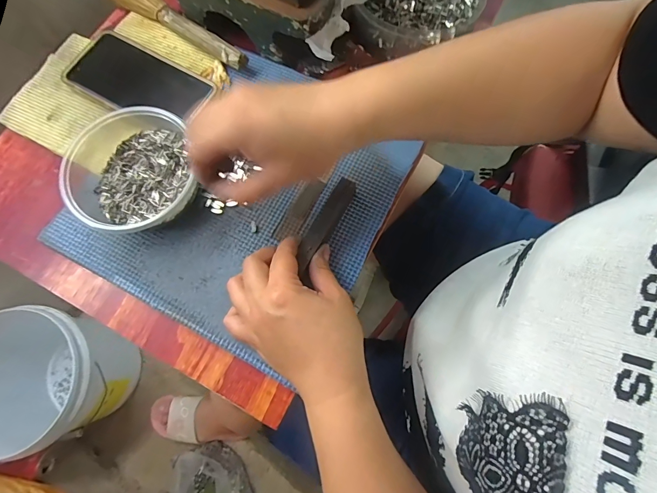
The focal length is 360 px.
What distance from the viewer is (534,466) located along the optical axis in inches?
6.46

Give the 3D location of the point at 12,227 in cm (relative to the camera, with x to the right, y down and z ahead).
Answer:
(-30.8, -1.9, 34.9)

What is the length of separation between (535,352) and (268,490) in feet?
2.89

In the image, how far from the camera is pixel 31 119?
376mm

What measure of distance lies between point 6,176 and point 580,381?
0.51 meters

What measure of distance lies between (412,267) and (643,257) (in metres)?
0.33

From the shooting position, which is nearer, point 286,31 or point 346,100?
point 346,100

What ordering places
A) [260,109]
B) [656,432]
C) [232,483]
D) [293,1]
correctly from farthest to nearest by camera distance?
[232,483], [293,1], [260,109], [656,432]

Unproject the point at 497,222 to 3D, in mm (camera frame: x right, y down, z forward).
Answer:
(213, -30, 454)

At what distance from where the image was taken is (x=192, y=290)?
31.6 centimetres

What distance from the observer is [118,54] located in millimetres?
378

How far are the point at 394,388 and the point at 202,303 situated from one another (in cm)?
26.8

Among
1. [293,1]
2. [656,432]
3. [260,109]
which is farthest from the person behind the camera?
[293,1]

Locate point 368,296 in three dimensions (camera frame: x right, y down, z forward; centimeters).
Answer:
(11.7, 14.7, 105.3)

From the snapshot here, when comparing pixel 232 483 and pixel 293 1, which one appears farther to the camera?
pixel 232 483

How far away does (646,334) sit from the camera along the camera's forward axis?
164mm

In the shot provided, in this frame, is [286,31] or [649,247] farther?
[286,31]

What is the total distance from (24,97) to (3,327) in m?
0.76

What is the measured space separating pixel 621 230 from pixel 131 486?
1115 mm

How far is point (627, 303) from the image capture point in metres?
0.17

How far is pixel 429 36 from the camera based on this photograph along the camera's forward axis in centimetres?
35.7

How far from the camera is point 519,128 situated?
27.1 cm

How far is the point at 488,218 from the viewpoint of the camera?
45.5cm
